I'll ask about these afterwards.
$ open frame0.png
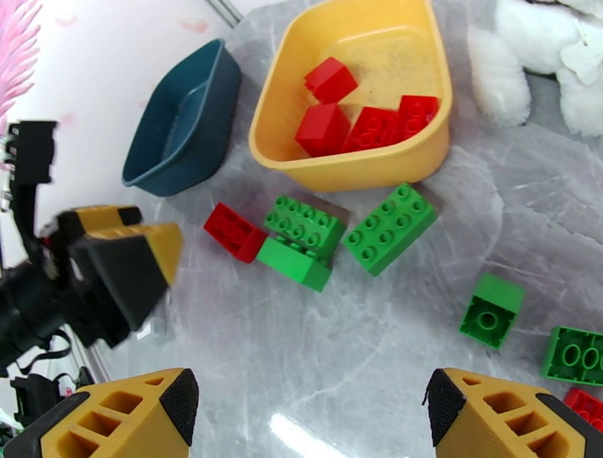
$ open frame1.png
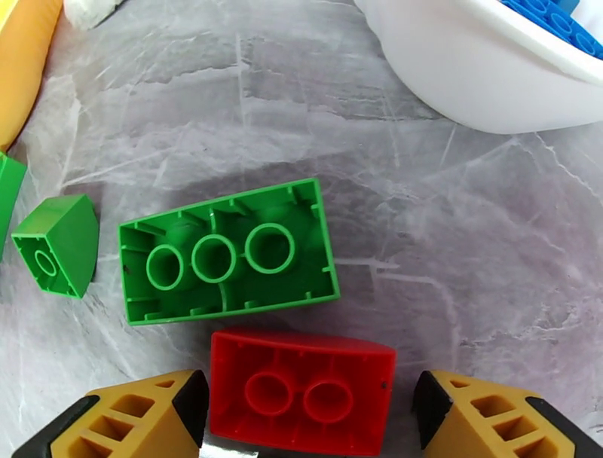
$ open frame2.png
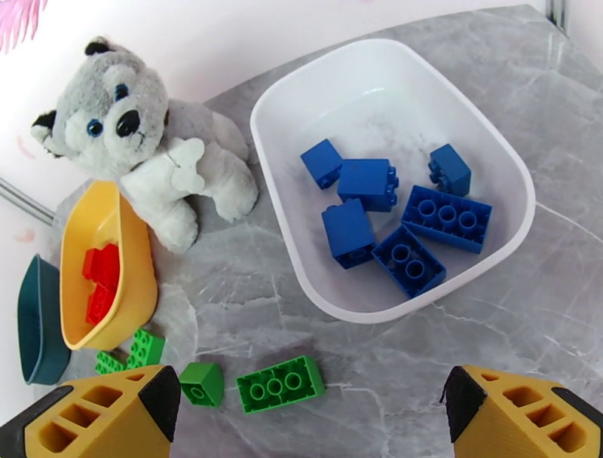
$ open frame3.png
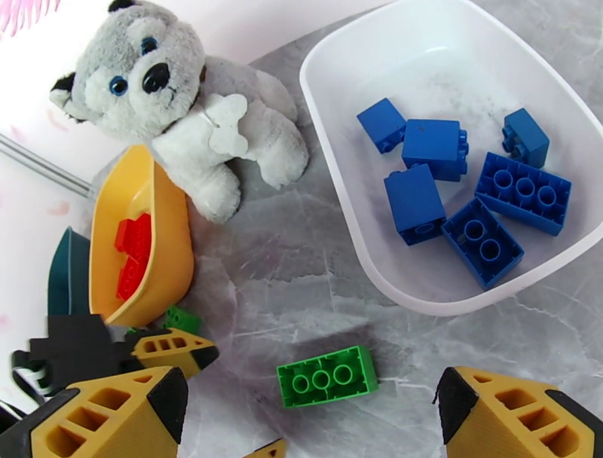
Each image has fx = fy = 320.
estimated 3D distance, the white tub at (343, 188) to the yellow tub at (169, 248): 7.4 inches
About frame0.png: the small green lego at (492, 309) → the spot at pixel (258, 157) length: 7.6 inches
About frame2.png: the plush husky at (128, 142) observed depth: 7.8 inches
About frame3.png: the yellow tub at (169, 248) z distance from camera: 11.1 inches
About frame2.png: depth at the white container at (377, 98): 12.1 inches
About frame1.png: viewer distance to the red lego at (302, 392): 3.0 inches
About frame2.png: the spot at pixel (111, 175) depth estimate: 8.8 inches
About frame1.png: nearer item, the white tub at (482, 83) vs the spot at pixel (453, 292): the white tub at (482, 83)
